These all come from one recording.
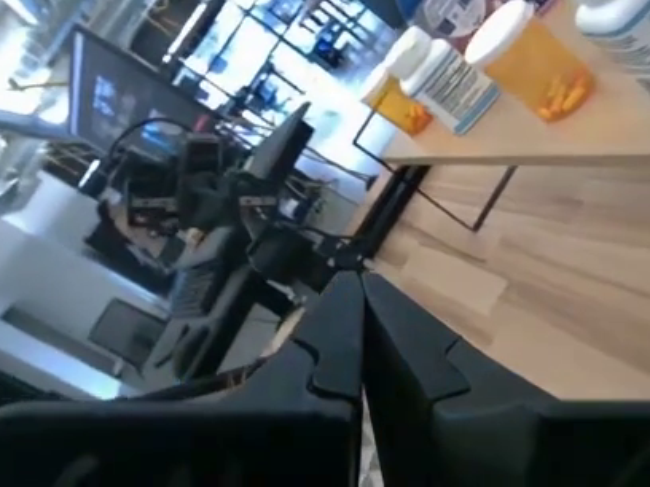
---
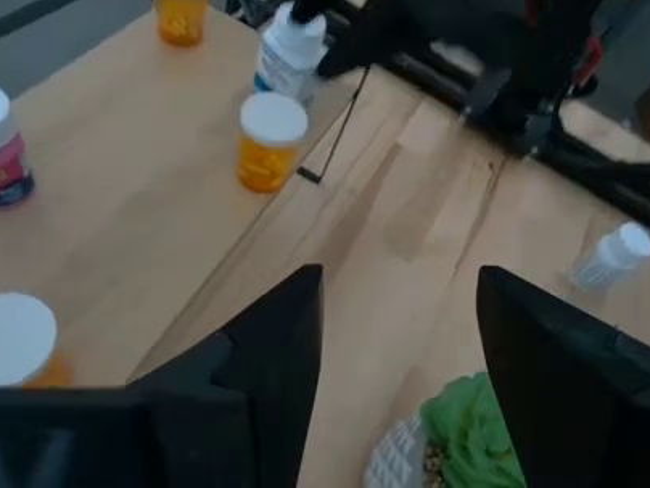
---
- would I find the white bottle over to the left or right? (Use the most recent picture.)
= right
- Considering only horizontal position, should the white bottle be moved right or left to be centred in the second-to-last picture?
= left
